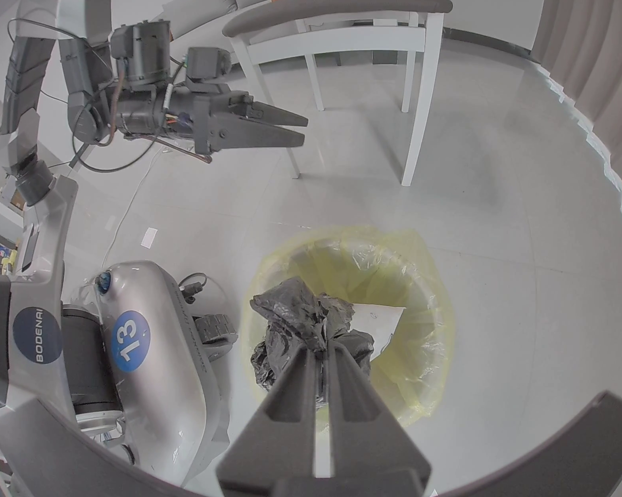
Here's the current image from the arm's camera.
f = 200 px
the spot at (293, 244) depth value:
257 mm.
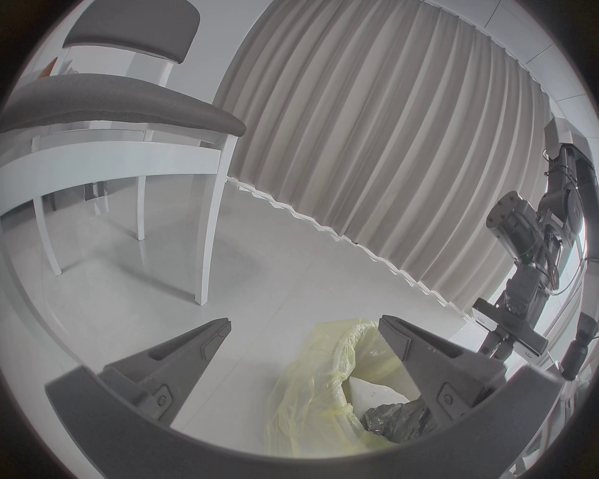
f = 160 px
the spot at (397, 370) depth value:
224 mm.
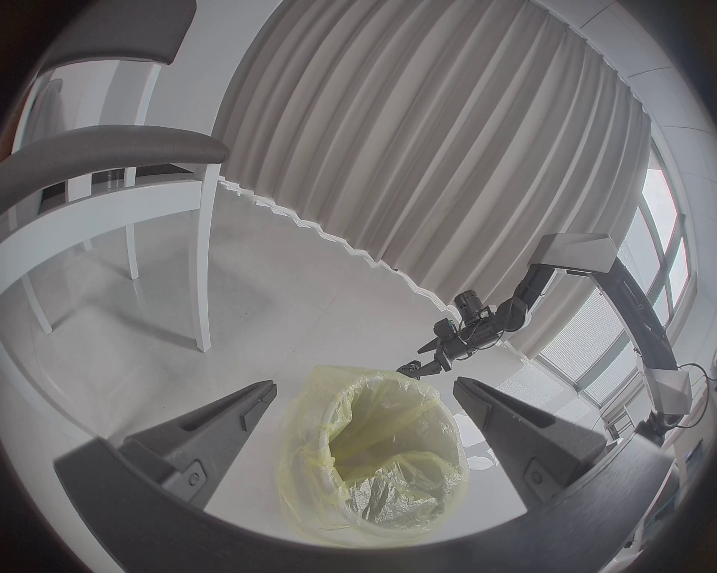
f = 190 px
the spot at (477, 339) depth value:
327 mm.
